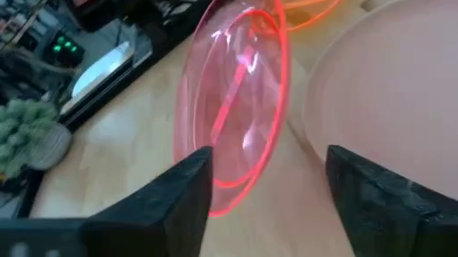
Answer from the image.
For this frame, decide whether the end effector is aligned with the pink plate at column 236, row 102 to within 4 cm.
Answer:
yep
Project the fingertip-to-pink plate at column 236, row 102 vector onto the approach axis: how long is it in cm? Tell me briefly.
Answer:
It's 6.7 cm.
